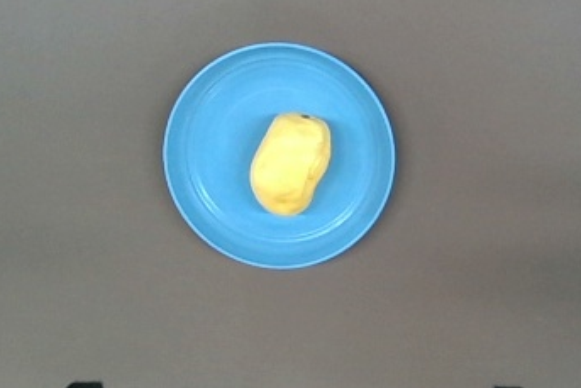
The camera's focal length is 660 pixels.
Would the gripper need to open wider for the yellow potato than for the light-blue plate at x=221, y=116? no
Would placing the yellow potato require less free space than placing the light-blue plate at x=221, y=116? yes
